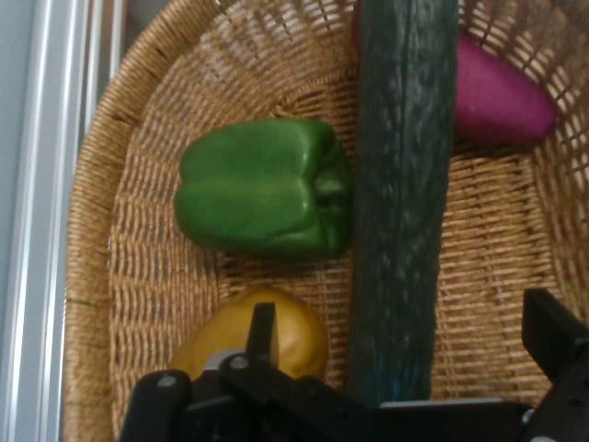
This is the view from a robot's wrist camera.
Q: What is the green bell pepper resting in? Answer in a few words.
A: A woven basket
Q: What depth does the camera see the point at x=158, y=227 at (metres)?
A: It's 0.306 meters away.
Q: Give me the depth of the cucumber at pixel x=403, y=203. (in metres)
A: About 0.210 meters.
Q: How much is the distance from the point at x=7, y=339 to the cucumber at pixel x=403, y=203 (metres)?
A: Straight line: 0.368 meters.
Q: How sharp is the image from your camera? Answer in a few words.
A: Slightly soft and grainy
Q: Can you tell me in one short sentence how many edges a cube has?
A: A cube has 12 edges.
Q: Tell me which of the point at x=34, y=26 and the point at x=247, y=43 sits nearer to the lens.
A: The point at x=247, y=43 is closest.
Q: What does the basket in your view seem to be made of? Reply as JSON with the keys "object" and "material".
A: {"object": "basket", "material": "wicker"}
